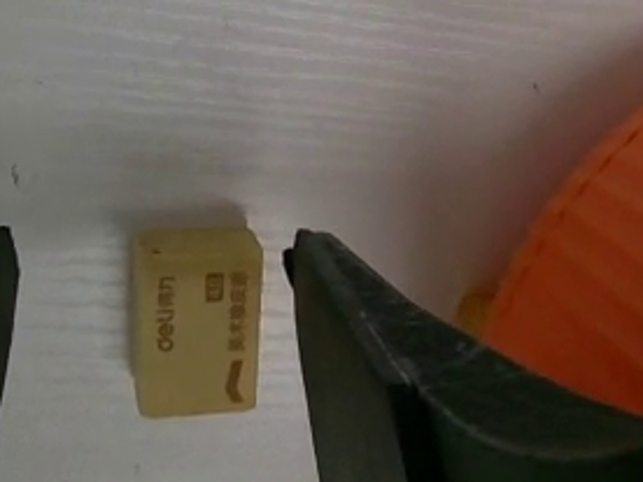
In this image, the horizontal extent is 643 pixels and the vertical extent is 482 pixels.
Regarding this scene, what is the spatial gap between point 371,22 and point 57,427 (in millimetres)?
96

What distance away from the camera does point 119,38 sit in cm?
14.8

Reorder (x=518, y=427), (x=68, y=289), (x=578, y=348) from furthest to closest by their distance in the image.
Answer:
1. (x=68, y=289)
2. (x=578, y=348)
3. (x=518, y=427)

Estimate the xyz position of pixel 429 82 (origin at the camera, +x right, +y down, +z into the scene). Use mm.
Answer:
(19, -29, 168)

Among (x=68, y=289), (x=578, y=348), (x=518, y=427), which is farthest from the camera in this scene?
(x=68, y=289)

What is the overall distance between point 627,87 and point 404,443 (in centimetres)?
12.6

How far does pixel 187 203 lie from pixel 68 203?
0.070ft

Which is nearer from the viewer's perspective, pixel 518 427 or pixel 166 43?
pixel 518 427

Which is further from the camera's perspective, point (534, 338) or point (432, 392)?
point (534, 338)

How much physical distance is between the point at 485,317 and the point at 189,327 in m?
0.059

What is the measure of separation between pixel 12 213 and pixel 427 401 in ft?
0.322

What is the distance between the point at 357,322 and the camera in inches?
4.03

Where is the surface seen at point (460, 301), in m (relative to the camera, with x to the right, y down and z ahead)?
(0.027, 0.012, 0.189)

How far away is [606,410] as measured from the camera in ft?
0.264

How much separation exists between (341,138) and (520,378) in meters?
0.085

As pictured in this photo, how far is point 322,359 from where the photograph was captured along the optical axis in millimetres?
115

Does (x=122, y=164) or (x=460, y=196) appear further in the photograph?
(x=460, y=196)

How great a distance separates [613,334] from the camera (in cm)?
13.9

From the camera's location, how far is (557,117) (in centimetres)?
17.8

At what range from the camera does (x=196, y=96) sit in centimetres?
15.6

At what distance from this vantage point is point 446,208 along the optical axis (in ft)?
0.588

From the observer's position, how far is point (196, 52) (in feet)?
0.501

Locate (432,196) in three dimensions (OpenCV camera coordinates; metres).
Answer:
(0.020, -0.009, 0.177)
